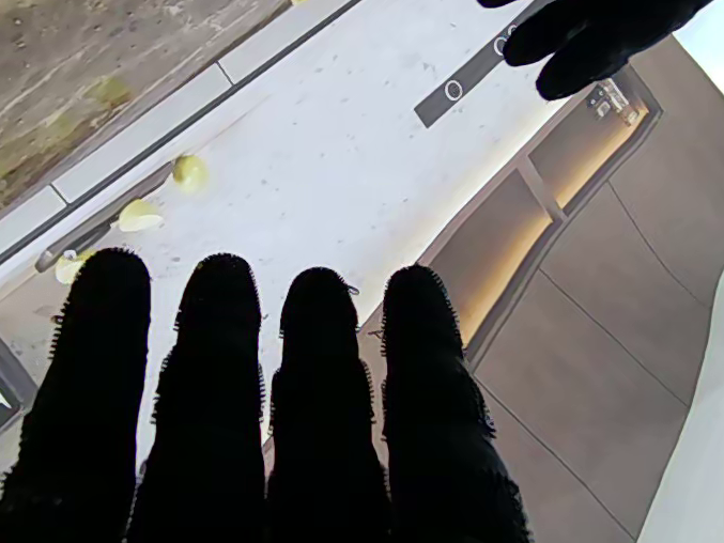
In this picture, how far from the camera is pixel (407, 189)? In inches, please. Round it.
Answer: The distance between the lens and pixel (407, 189) is 31 inches.
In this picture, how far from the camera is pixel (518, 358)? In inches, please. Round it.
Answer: The distance between the lens and pixel (518, 358) is 31 inches.
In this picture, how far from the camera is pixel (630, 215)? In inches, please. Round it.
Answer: The distance between the lens and pixel (630, 215) is 36 inches.
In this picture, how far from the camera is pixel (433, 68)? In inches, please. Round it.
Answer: The distance between the lens and pixel (433, 68) is 32 inches.
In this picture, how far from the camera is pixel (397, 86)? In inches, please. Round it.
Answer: The distance between the lens and pixel (397, 86) is 31 inches.
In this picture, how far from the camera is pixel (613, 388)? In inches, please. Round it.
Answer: The distance between the lens and pixel (613, 388) is 33 inches.
